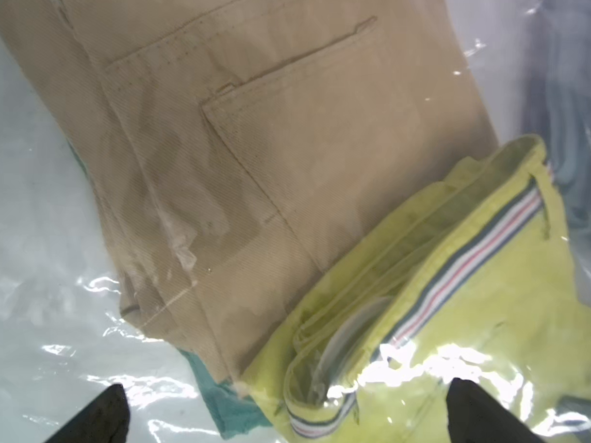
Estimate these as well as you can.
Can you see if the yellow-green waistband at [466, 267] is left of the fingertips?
No

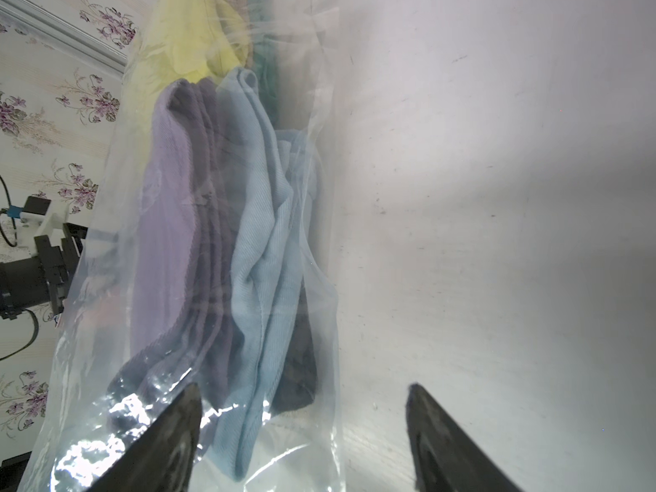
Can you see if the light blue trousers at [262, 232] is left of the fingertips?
Yes

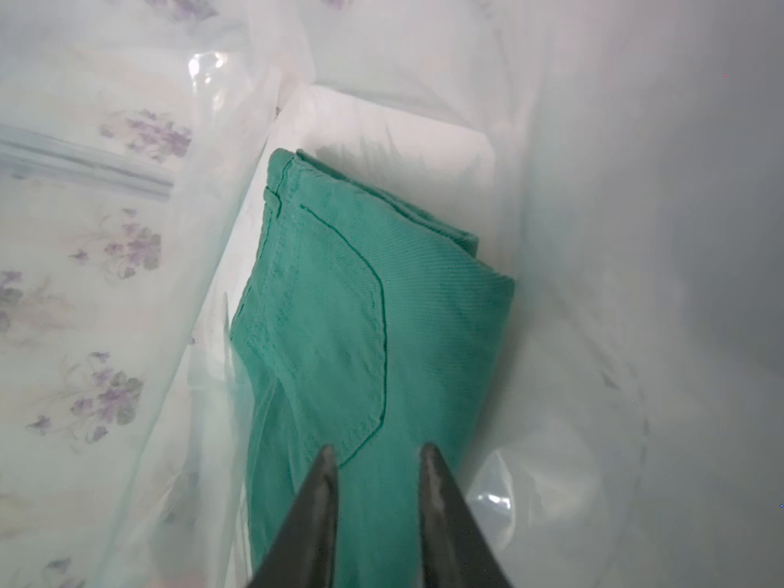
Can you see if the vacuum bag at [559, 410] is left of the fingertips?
No

